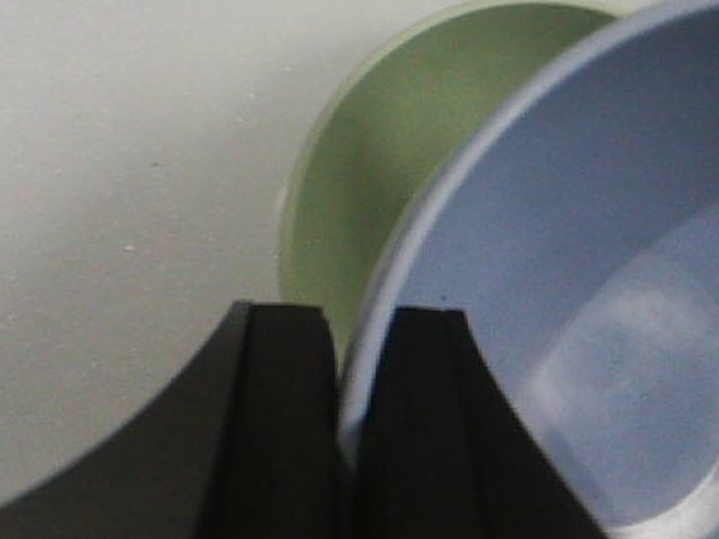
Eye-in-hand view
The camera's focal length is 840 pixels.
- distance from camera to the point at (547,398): 16.2 centimeters
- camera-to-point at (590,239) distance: 15.7 centimeters
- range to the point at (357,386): 10.1 centimeters
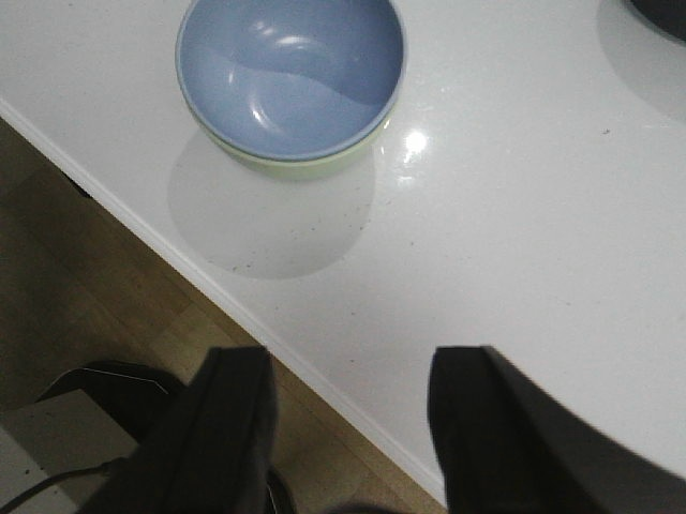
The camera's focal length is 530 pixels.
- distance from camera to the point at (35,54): 39.4 centimeters
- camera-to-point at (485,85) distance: 39.5 centimeters
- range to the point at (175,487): 7.3 centimeters
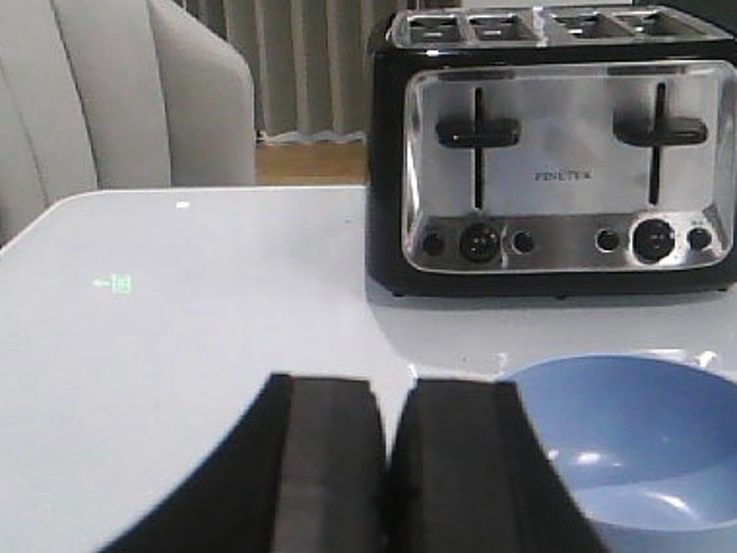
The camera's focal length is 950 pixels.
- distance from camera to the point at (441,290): 64.3 centimeters
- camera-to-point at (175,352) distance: 60.4 centimeters
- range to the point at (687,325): 61.2 centimeters
